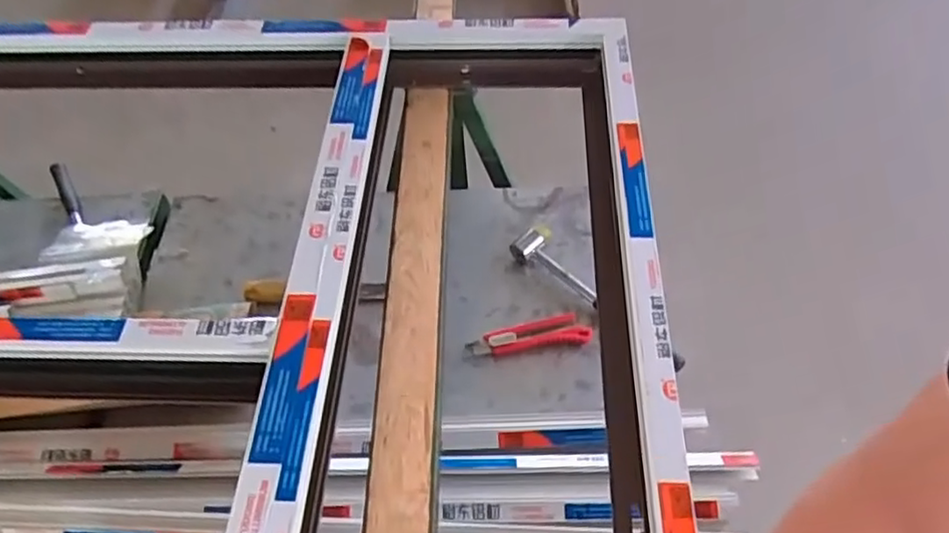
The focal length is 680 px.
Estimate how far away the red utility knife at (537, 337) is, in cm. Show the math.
Edges: (464, 346), (592, 328)
Real span across the view ≈ 16.2 cm
Span in the image = √((592 - 464)² + (346 - 328)²) = 129 px
Distance from the camera = focal length × real span / span in the image = 680 × 16.2 / 129 = 85.4 cm
